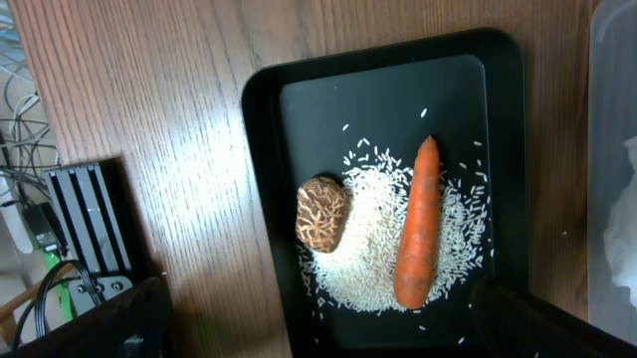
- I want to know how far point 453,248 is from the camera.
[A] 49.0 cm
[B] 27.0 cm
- B
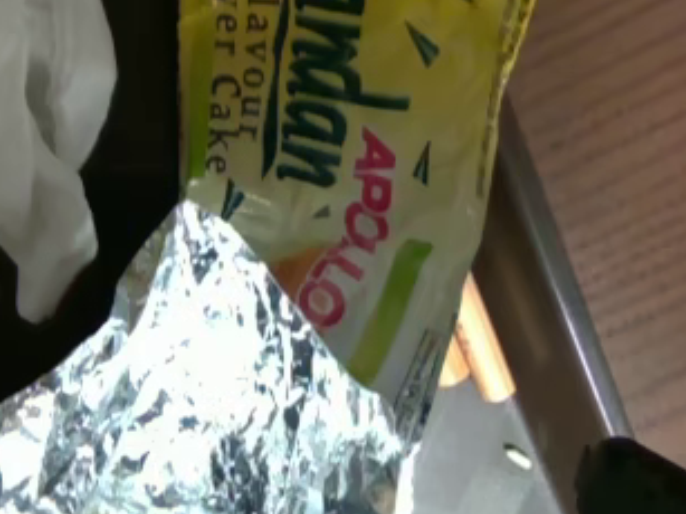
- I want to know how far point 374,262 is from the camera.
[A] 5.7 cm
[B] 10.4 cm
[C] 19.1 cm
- B
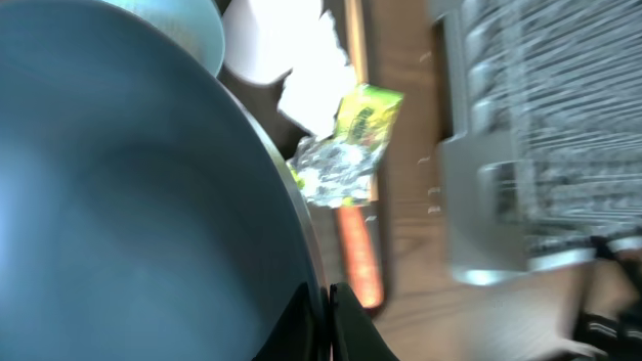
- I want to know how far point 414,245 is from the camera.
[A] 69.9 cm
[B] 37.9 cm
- B
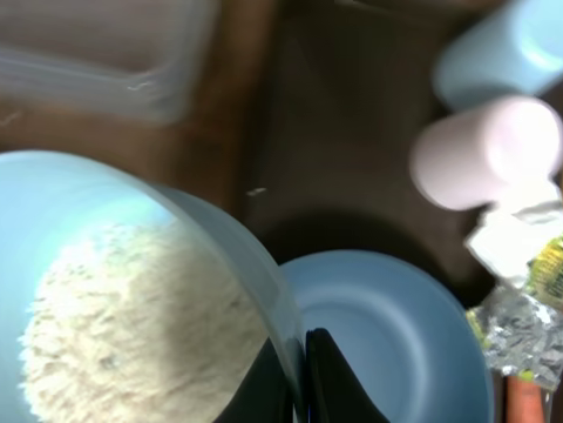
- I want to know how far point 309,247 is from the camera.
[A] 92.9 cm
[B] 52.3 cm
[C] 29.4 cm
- C
